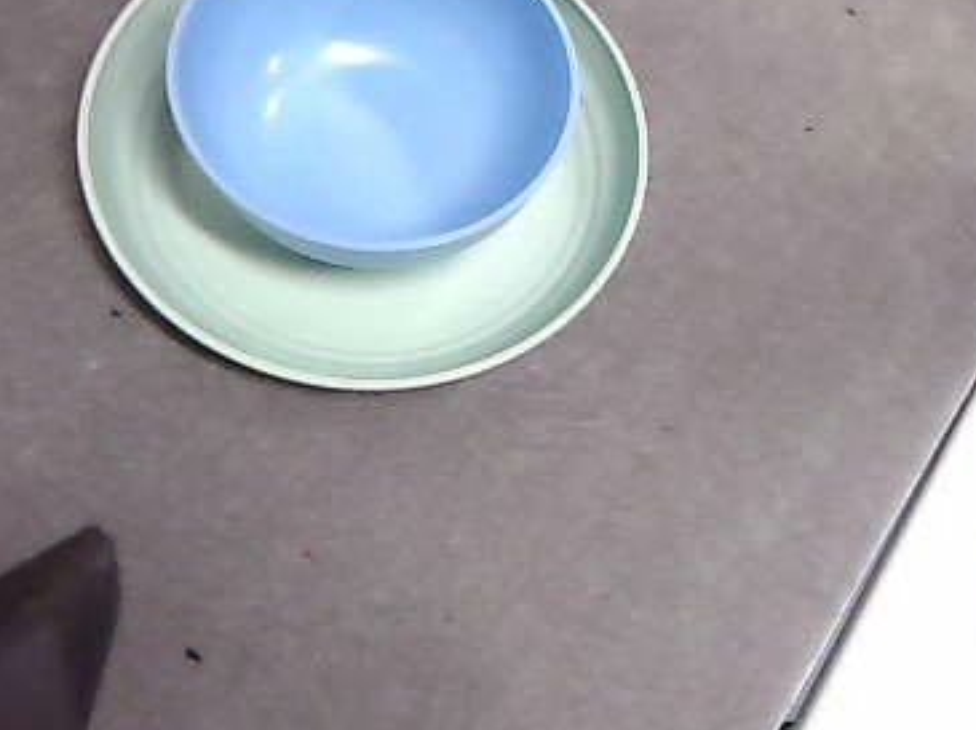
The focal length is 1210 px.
**Approach-axis distance from fingertips to the blue bowl at (370, 84), please.**
around 37.4 cm

**Say the depth of the green plate at (359, 330).**
around 42.0 cm

**Would the gripper have to move left or right to meet the blue bowl at (370, 84)?**
left

**what's the side-to-side gap from the fingers to the green plate at (359, 330)**
left: 7.2 cm

